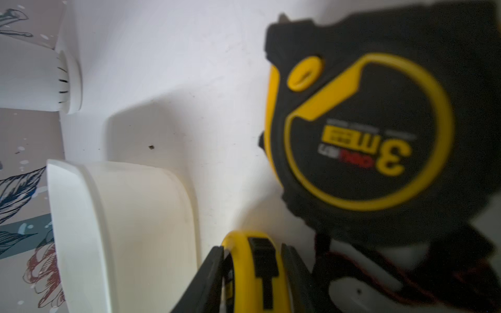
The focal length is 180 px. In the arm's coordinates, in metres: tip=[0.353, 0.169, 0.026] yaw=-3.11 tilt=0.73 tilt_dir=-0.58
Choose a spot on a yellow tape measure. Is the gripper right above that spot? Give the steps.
Yellow tape measure: pixel (255, 271)
Going straight down, the gripper lands at: (252, 254)
Gap right in the image ≈ 0.009 m
Gap up in the image ≈ 0.002 m
Image right, in the arm's axes = (cos(yaw), sin(yaw)) = (cos(-3.11), sin(-3.11)) = (-1.000, -0.032)
Image up, in the arm's axes = (-sin(yaw), cos(yaw)) = (0.032, -1.000)
Move = gap right · image right + gap up · image up = 0.009 · (-1.000, -0.032) + 0.002 · (0.032, -1.000) = (-0.009, -0.002) m
Target = tip + move = (0.353, 0.169) + (-0.009, -0.002) = (0.344, 0.167) m
Length of the move = √((-0.009)² + (-0.002)²) = 0.009 m
Lined up (within 0.02 m)? 0.009 < 0.02, so yes
